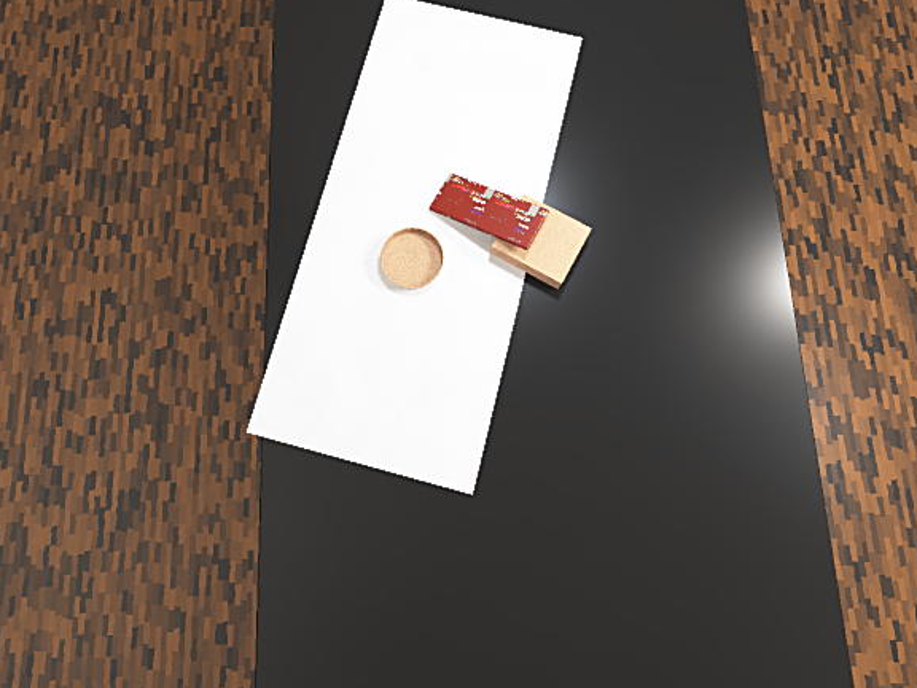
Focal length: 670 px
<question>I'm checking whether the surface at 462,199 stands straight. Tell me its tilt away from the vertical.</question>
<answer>around 74 degrees</answer>
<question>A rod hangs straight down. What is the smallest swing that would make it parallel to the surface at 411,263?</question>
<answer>around 90 degrees</answer>
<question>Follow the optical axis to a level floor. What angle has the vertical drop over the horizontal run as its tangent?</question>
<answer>around 79 degrees</answer>
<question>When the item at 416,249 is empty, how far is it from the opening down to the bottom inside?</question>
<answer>around 0.4 in</answer>
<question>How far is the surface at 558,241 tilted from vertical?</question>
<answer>around 90 degrees</answer>
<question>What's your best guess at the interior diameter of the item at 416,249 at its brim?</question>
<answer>around 2.6 in</answer>
